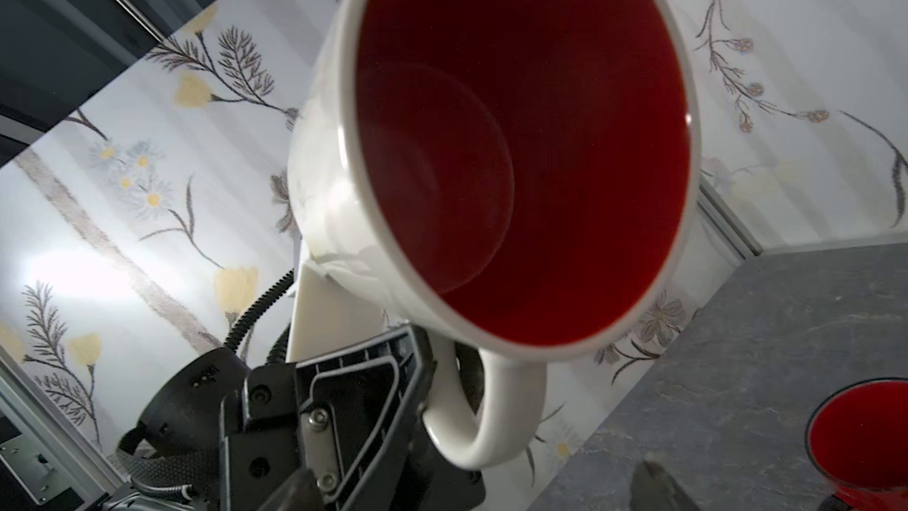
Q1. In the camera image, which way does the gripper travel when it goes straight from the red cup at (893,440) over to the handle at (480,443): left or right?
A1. left

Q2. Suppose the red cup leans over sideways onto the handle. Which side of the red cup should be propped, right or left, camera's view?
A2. left

